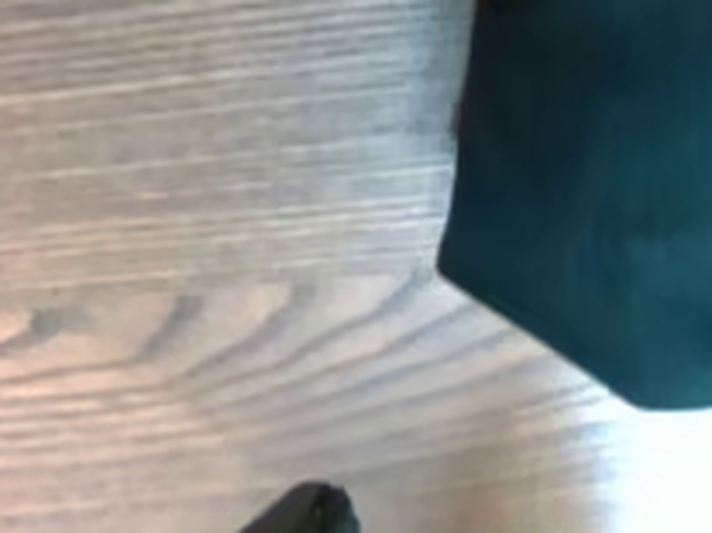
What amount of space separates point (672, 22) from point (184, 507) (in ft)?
0.748

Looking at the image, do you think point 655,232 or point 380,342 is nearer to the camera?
point 655,232

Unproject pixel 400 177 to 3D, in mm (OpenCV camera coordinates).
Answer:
(11, -22, 272)

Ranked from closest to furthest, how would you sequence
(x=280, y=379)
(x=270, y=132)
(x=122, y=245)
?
(x=270, y=132), (x=122, y=245), (x=280, y=379)

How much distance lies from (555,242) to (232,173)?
0.268 ft

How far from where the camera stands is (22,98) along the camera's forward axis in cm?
27.4

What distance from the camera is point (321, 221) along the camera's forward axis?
285 mm

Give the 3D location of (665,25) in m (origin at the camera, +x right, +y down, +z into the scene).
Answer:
(0.060, -0.047, 0.210)

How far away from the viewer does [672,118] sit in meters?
0.217

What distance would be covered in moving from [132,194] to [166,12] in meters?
0.053

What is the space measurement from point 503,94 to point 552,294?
49 mm

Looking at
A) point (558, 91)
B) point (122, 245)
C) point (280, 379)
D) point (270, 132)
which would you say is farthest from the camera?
point (280, 379)

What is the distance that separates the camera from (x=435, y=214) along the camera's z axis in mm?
278

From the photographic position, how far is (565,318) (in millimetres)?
256

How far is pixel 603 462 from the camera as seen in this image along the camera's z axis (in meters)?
0.330

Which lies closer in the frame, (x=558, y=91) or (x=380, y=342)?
(x=558, y=91)

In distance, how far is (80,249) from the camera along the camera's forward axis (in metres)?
0.303

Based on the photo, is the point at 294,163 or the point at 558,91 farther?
the point at 294,163

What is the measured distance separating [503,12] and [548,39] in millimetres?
12

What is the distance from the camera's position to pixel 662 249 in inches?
9.09

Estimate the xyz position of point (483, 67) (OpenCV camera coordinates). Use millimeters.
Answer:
(27, -43, 238)

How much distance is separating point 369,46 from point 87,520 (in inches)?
7.83

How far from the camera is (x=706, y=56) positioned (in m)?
0.209
